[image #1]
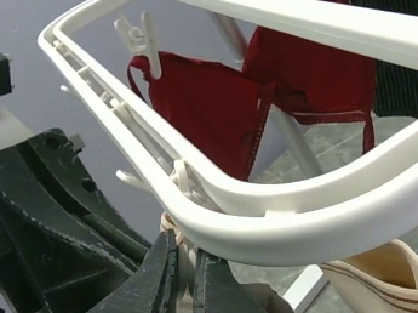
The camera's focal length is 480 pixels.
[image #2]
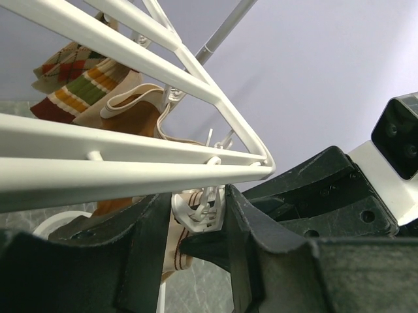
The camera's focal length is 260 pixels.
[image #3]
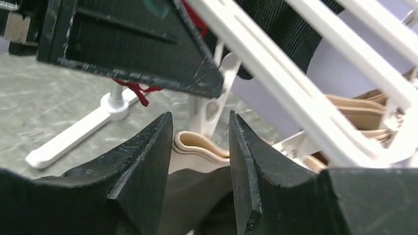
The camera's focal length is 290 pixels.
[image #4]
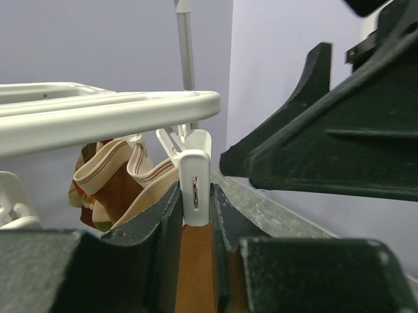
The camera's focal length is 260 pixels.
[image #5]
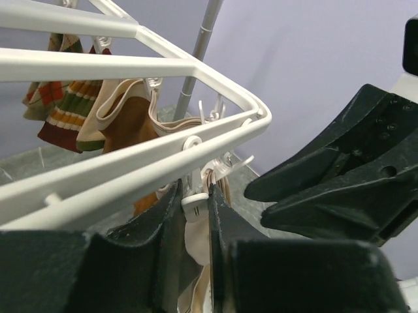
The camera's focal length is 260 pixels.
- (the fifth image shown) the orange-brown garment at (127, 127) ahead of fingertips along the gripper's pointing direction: 139 millimetres
